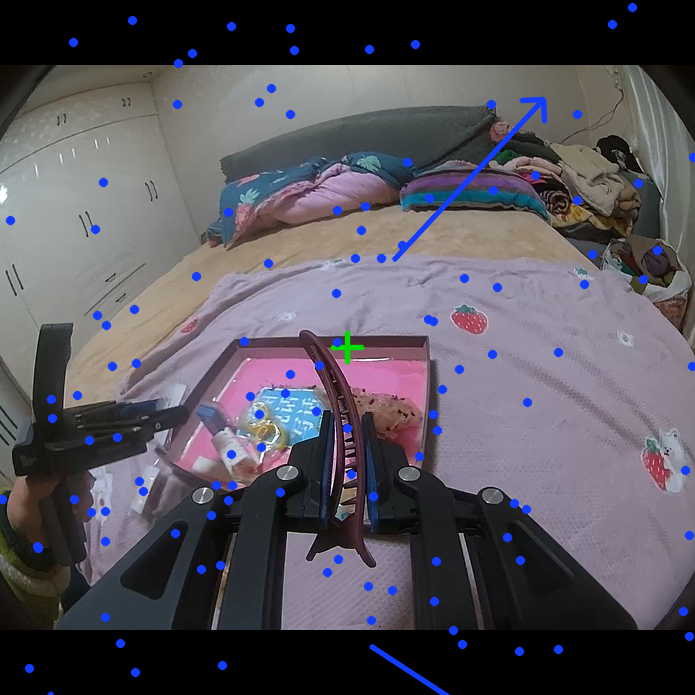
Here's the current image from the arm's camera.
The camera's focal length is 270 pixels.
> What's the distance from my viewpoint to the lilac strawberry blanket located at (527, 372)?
27.7 cm
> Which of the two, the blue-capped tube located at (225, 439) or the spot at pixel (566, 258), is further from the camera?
The spot at pixel (566, 258)
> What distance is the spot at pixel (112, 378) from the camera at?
52.1 cm
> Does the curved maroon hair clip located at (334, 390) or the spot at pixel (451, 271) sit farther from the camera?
The spot at pixel (451, 271)
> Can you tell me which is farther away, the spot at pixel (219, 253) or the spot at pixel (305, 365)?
The spot at pixel (219, 253)
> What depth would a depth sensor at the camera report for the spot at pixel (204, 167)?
195.1 cm
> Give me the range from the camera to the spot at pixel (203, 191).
213.3 cm
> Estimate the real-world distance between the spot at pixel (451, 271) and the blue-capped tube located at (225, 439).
49.1 cm
